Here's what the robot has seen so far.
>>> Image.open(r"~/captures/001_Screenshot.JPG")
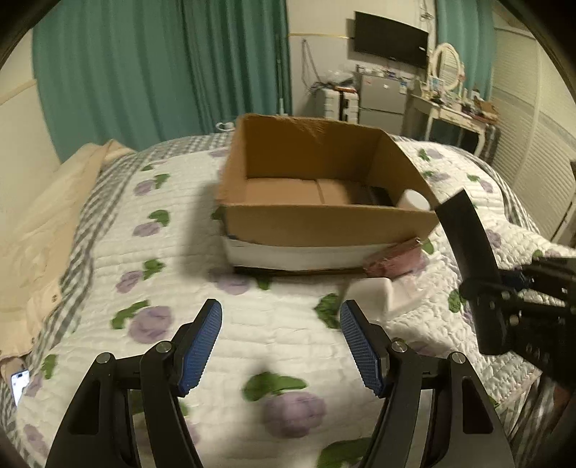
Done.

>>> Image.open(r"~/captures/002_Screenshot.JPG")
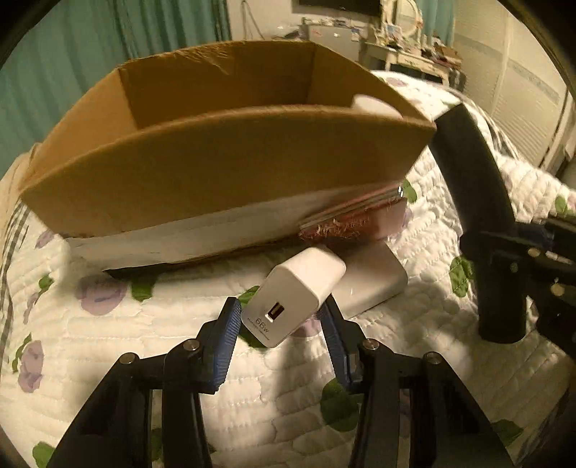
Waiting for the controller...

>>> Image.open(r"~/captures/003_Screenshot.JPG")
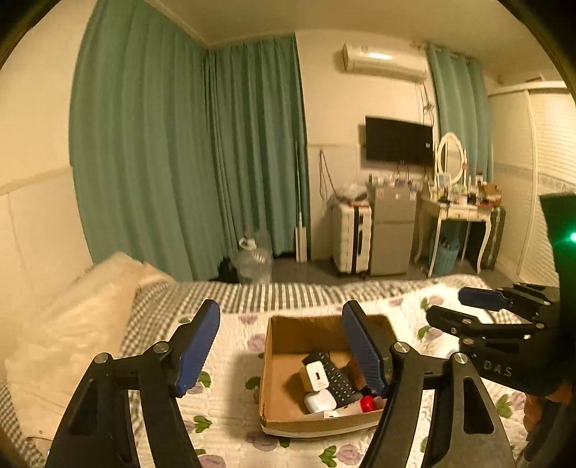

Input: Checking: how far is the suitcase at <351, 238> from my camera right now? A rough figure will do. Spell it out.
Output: Sixty-nine inches.
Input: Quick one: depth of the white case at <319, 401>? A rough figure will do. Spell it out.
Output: Twelve inches.
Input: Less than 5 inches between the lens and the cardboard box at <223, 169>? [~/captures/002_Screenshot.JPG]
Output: Yes.
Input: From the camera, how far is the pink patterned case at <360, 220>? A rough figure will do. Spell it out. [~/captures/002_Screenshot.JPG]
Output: Five inches.
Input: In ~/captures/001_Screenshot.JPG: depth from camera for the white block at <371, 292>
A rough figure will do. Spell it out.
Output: Eight inches.
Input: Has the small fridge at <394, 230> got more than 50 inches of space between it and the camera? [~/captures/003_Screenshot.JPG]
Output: Yes.
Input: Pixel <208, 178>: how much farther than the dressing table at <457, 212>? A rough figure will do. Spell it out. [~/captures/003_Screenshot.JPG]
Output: Twenty inches.
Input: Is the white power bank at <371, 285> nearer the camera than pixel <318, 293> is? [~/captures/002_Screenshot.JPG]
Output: No.
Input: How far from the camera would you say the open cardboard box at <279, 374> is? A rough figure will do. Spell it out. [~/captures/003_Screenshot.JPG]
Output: Fourteen inches.
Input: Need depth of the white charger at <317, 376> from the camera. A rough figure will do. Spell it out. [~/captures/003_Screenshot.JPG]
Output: Twelve inches.
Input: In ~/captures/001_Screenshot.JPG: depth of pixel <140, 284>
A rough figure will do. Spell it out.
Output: Eight inches.
